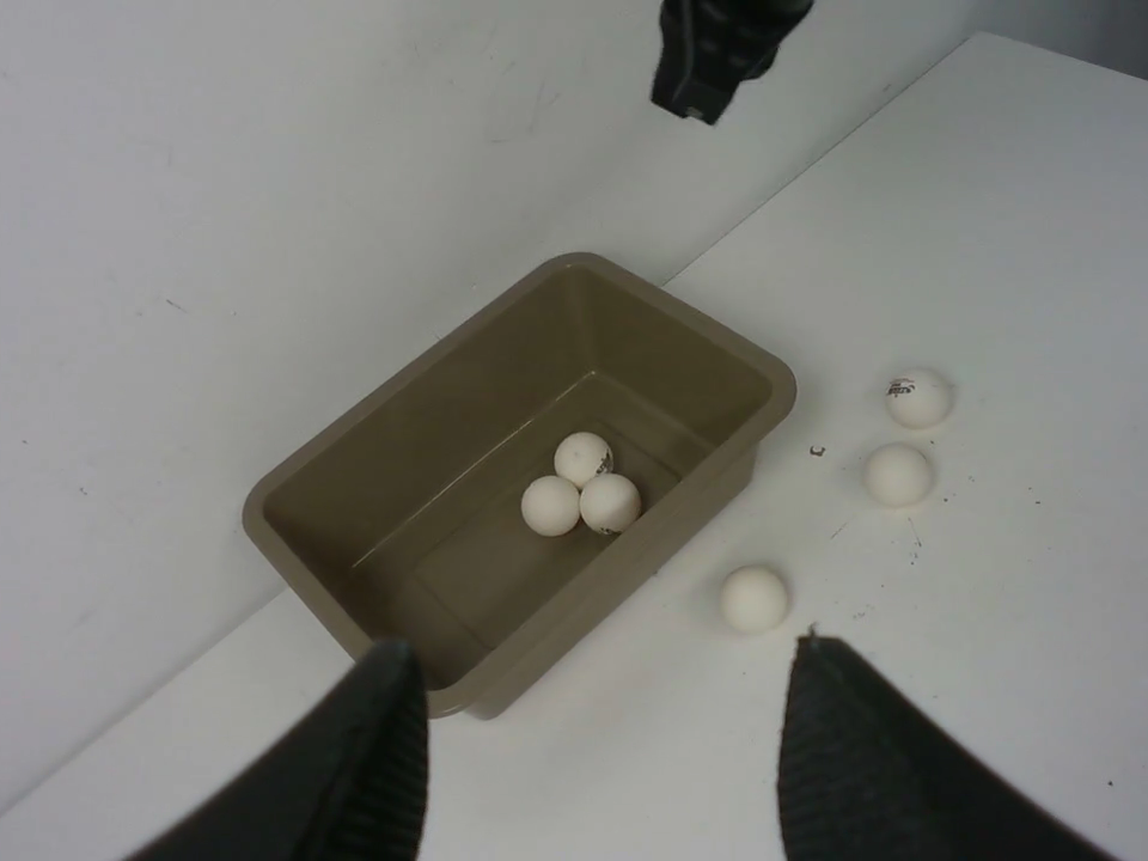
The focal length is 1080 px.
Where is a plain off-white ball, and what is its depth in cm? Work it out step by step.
Pixel: (896, 470)
Edge pixels: (873, 452), (921, 499)
Apparent span = √((921 − 873)² + (499 − 452)²) = 67 px
Real span ≈ 4.0 cm
Distance = focal length × real span / apparent span = 1080 × 4.0 / 67 = 64.5 cm
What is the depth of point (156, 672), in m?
0.716
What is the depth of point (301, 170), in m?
0.602
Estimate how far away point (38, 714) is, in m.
0.670
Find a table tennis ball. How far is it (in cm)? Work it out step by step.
Pixel: (551, 498)
Edge pixels: (550, 476), (550, 536)
Apparent span = 536 − 476 = 60 px
Real span ≈ 3.9 cm
Distance = focal length × real span / apparent span = 1080 × 3.9 / 60 = 70.2 cm
